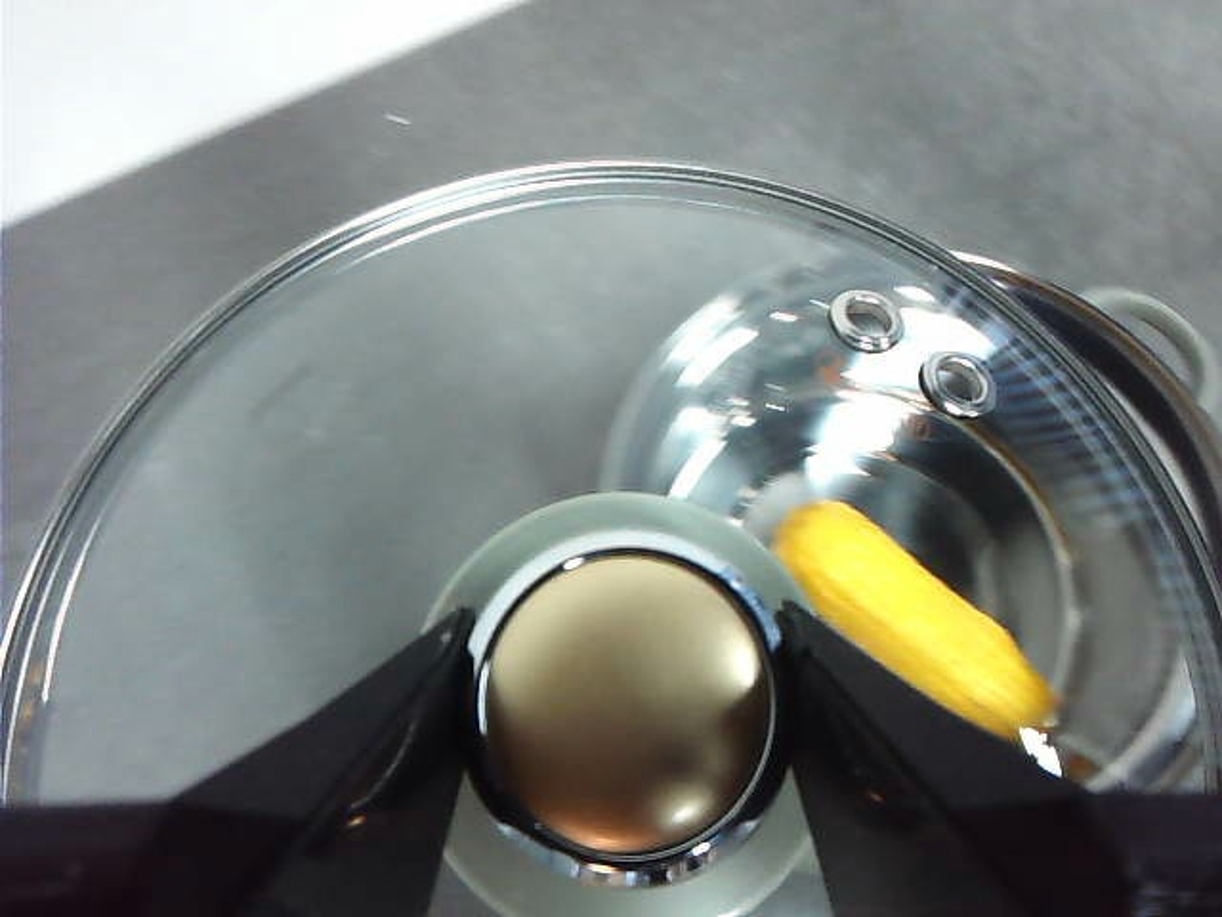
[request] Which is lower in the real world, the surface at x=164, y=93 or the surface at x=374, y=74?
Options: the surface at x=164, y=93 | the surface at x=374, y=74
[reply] the surface at x=374, y=74
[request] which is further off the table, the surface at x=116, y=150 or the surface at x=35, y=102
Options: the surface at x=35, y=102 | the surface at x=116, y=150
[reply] the surface at x=35, y=102
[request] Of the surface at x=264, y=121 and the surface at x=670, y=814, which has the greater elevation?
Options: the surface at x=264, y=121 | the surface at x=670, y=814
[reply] the surface at x=670, y=814
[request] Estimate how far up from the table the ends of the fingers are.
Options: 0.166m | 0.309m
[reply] 0.309m
